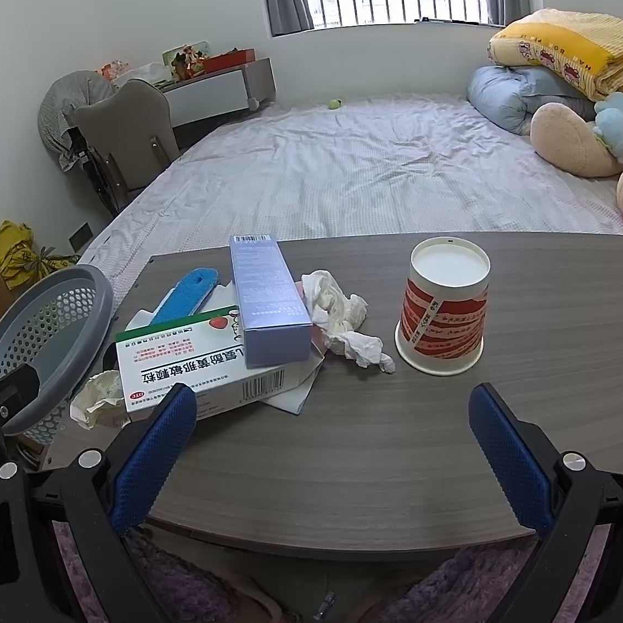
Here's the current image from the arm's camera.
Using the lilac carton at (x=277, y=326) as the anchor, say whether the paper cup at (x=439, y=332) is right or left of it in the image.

right

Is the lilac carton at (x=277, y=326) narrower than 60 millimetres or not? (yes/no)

yes

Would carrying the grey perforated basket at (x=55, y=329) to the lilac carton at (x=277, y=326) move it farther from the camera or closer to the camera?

closer

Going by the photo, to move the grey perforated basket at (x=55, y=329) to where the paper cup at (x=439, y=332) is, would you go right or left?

right

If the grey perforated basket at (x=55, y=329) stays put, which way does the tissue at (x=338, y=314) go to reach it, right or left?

left

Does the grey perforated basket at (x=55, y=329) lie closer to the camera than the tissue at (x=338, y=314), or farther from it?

farther

